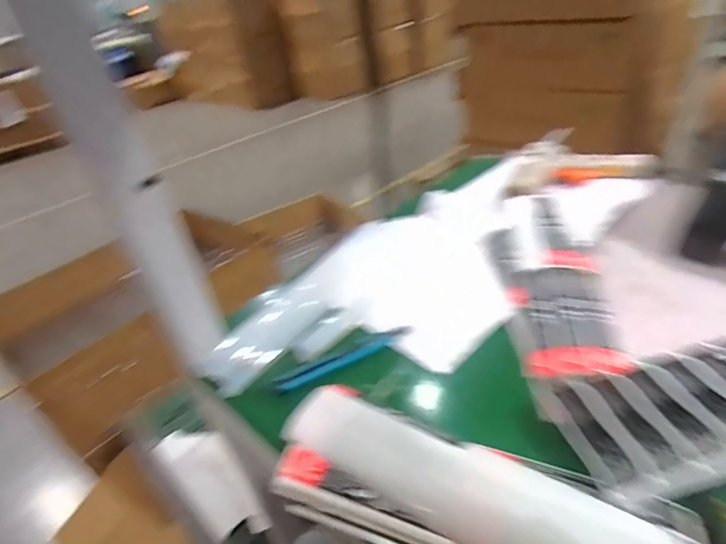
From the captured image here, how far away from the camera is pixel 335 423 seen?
336 millimetres

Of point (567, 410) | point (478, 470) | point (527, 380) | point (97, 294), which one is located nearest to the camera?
point (478, 470)

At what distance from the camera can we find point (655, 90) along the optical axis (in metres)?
1.757

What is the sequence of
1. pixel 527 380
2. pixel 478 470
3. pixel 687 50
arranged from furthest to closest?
pixel 687 50 > pixel 527 380 > pixel 478 470

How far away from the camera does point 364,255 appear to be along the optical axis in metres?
0.543

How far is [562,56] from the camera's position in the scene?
70.76 inches

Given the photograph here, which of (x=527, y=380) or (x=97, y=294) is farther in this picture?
(x=97, y=294)

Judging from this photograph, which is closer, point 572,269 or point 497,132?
point 572,269

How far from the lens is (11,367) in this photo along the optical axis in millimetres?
1461

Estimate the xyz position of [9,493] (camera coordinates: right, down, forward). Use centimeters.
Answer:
(-100.2, 63.0, 126.3)

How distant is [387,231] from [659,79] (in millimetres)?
1749

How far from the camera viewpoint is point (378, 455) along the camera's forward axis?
314 millimetres

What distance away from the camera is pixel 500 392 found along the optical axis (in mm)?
364

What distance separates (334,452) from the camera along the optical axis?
322 millimetres

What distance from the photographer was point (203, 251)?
1502mm

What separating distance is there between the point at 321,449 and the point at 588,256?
32.6 centimetres

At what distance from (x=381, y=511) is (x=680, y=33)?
2.046m

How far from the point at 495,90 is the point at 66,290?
1828mm

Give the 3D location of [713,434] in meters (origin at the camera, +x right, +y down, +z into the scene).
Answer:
(0.223, 0.104, 0.283)

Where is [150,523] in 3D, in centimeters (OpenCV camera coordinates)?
(-42.0, 49.7, 87.8)

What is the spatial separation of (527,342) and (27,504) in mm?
1521

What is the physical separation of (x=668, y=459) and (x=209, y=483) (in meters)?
0.788

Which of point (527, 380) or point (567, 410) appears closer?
point (567, 410)
